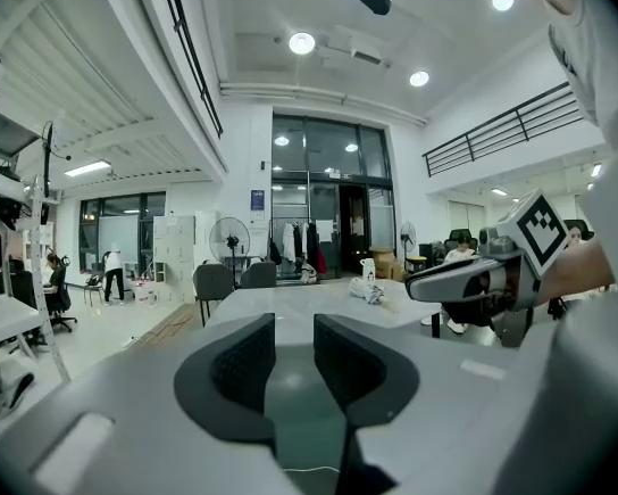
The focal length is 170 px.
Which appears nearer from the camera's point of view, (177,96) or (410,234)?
(177,96)

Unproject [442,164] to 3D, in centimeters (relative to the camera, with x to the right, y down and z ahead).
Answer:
(391.7, -230.0, 395.2)

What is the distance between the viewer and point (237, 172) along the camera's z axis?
3.340 m

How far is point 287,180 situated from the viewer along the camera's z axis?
384.6 cm

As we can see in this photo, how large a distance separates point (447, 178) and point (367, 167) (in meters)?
2.309

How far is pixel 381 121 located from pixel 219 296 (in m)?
5.851

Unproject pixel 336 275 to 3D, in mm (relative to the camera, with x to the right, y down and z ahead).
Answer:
(702, 717, 4288)

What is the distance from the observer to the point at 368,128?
4.411 meters

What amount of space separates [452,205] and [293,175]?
5.522m

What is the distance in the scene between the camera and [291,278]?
165.69 inches

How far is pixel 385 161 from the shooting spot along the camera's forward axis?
460.4 cm

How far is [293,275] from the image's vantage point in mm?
4270

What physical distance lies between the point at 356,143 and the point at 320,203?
219.0 cm

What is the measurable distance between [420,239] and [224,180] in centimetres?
536.7

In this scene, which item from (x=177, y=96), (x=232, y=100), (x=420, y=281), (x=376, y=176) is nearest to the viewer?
(x=420, y=281)

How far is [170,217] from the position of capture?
8.794 ft

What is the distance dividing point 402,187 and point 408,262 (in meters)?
2.092

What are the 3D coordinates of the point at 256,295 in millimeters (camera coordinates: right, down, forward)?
(-318, 295, 999)

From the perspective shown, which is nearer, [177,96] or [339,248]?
[177,96]

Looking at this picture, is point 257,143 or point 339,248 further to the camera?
point 339,248

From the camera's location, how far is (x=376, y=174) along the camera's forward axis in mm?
4591

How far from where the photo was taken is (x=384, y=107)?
12.279 ft

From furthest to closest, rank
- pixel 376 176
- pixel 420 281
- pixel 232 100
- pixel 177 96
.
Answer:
pixel 376 176 > pixel 232 100 > pixel 177 96 > pixel 420 281
